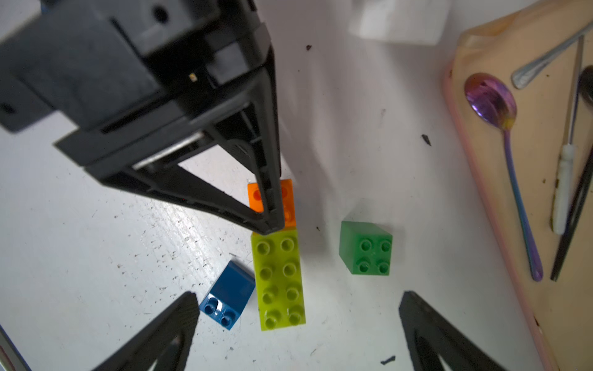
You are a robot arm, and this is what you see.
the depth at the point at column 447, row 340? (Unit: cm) Roughly 6.4 cm from the viewpoint.
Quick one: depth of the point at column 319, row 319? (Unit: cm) Approximately 20.8 cm.
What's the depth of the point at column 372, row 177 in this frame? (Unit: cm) Close to 20.2 cm.
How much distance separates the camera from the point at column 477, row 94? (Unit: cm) Depth: 19.4 cm.
